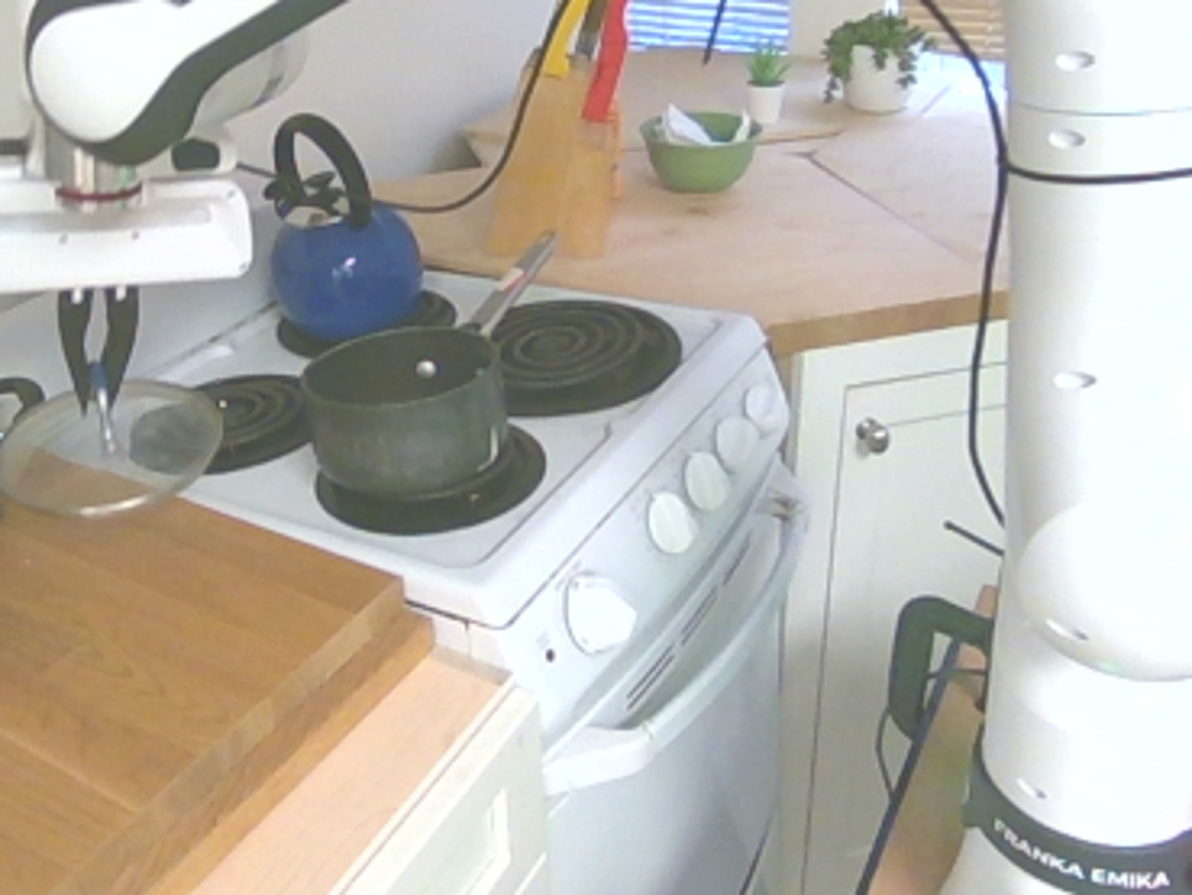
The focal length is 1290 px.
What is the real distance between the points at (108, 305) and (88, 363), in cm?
4.4
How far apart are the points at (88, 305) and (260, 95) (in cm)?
21.0
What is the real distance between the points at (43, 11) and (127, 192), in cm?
17.6
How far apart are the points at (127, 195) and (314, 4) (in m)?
0.253
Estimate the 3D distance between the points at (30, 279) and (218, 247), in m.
0.121
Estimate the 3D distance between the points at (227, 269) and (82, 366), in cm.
11.8
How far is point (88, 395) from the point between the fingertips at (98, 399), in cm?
1.6
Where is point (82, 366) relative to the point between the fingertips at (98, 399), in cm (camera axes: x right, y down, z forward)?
-0.4, -2.3, -2.6
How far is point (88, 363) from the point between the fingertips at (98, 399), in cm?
3.6
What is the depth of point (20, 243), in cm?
81.1
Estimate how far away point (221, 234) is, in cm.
85.1
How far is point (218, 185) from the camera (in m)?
0.827
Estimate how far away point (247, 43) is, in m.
0.622
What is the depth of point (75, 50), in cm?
63.8
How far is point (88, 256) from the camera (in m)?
0.829
